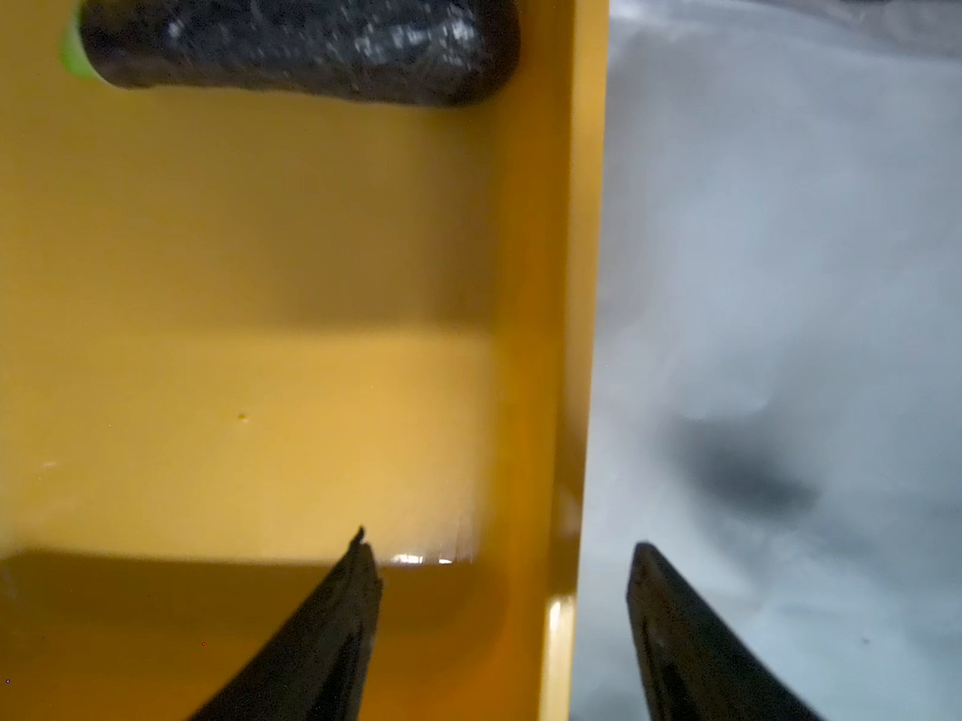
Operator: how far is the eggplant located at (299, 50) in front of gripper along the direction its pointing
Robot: 8.1 centimeters
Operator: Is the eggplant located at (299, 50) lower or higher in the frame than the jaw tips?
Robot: higher
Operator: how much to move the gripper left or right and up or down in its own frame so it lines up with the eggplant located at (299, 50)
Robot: left by 6.1 centimeters, up by 10.6 centimeters
